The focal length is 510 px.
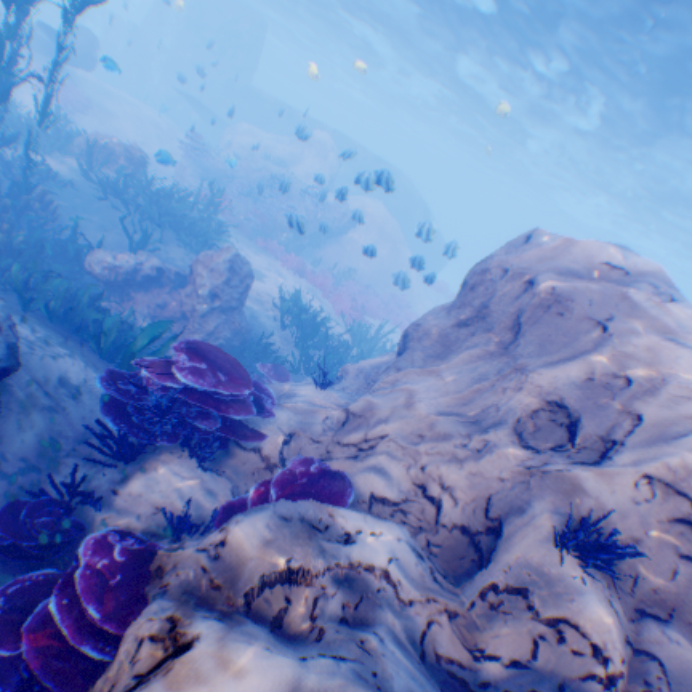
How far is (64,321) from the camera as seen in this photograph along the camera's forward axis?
8.85m

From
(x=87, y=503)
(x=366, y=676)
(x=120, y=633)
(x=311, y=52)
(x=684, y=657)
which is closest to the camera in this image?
(x=366, y=676)

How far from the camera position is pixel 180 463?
5.31m

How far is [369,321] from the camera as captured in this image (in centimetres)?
2255

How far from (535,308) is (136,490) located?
5265 mm

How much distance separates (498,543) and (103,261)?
32.1 ft

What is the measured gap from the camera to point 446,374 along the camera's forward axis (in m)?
6.97

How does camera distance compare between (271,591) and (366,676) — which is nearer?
(366,676)

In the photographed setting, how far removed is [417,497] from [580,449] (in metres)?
1.68

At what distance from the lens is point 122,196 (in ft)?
49.6

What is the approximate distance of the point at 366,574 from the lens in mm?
3833

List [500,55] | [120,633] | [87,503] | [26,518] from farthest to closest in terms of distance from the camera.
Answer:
[500,55] > [87,503] > [26,518] > [120,633]

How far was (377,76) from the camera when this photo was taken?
157 feet

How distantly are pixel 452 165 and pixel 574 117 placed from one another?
52.7 m

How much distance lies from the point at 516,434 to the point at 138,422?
404cm

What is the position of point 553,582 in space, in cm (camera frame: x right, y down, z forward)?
(157, 182, 390)

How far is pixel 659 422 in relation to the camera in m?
4.94

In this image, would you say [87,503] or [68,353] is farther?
[68,353]

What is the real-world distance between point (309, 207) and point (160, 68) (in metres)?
23.7

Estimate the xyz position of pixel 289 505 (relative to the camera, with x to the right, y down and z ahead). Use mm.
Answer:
(-471, 1306, 4048)

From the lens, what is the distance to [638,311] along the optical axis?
625cm

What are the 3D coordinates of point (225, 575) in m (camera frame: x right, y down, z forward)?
(-0.82, 1.56, 3.30)
